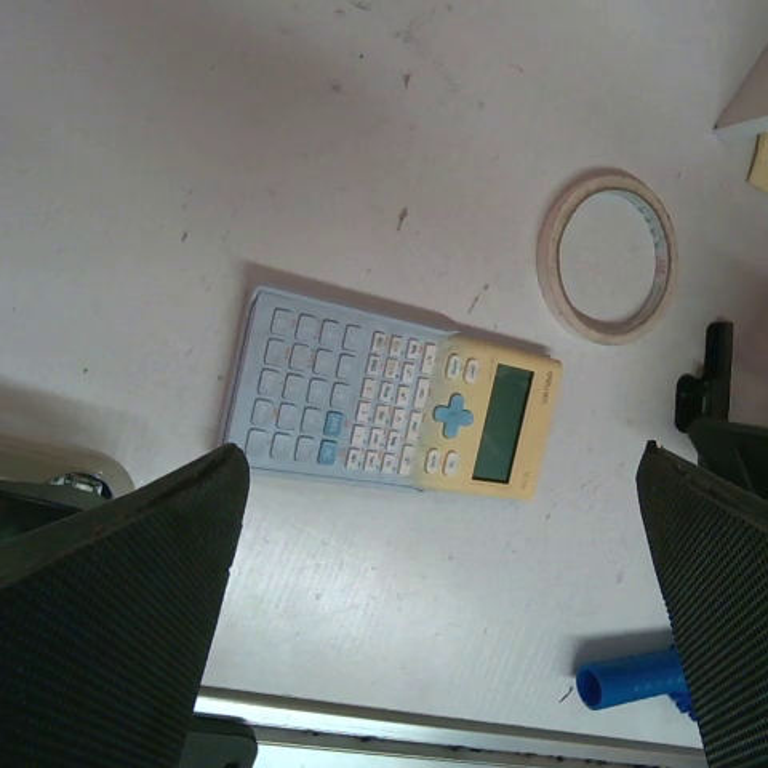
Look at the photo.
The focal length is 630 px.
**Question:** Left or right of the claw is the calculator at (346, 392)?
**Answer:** left

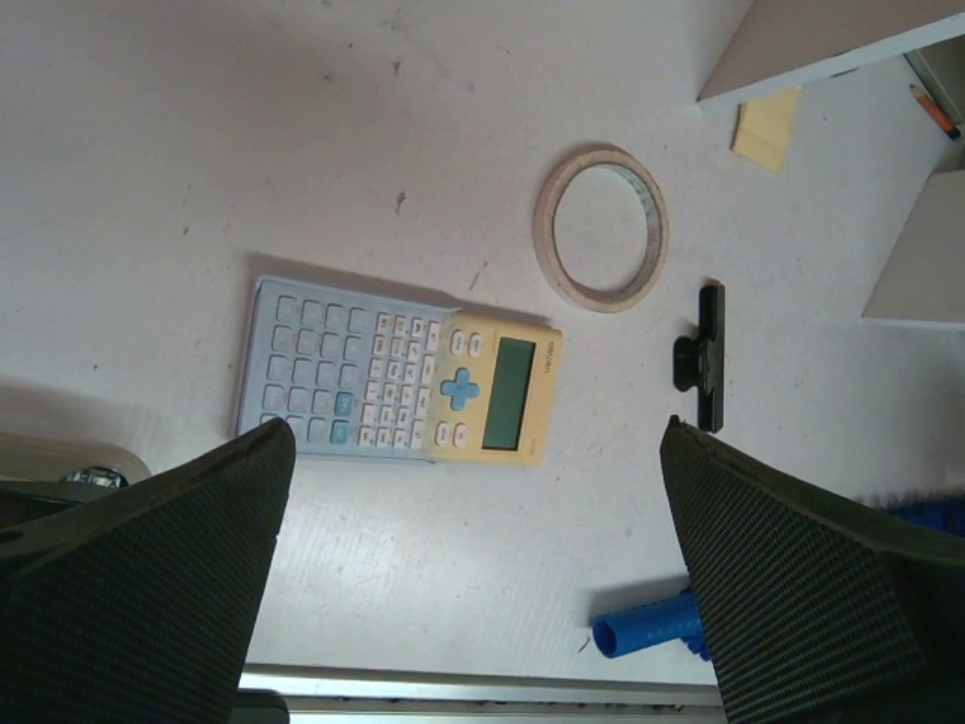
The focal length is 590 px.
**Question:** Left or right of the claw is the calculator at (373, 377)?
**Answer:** left

